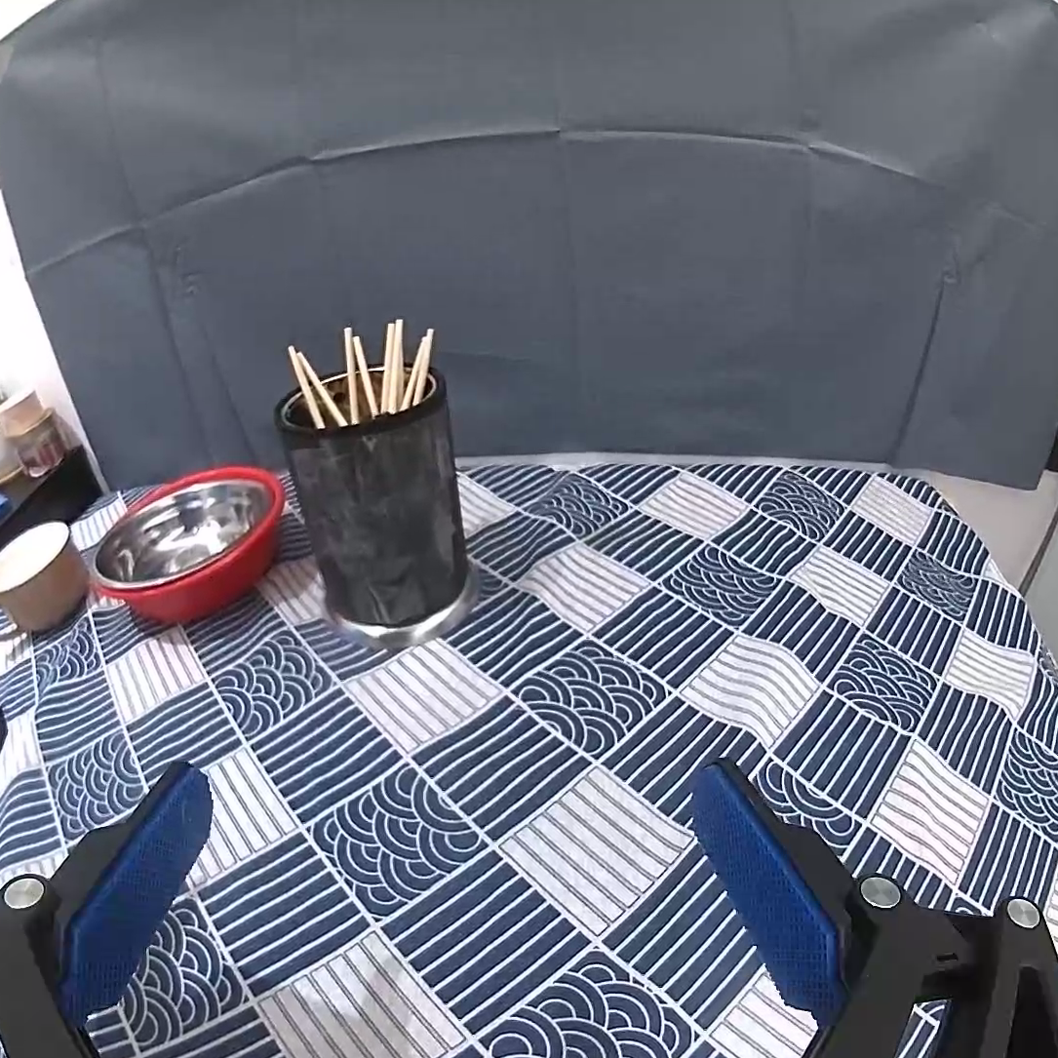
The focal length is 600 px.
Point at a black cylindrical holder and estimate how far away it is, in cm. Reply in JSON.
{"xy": [377, 484], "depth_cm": 33.6}
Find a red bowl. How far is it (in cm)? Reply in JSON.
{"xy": [188, 598], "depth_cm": 41.7}
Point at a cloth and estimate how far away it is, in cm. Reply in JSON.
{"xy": [453, 946], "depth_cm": 25.2}
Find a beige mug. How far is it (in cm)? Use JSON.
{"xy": [36, 576], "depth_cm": 43.3}
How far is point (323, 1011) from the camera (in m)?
0.230
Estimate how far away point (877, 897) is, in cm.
6.2
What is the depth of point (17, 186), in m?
0.411
